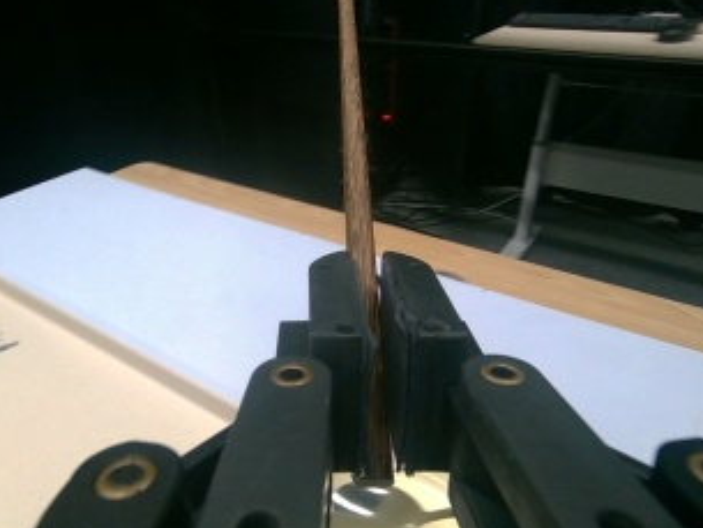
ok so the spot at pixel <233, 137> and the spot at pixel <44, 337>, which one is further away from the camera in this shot the spot at pixel <233, 137>
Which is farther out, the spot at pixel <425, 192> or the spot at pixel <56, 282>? the spot at pixel <425, 192>
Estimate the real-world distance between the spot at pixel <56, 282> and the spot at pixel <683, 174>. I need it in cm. around 164 cm
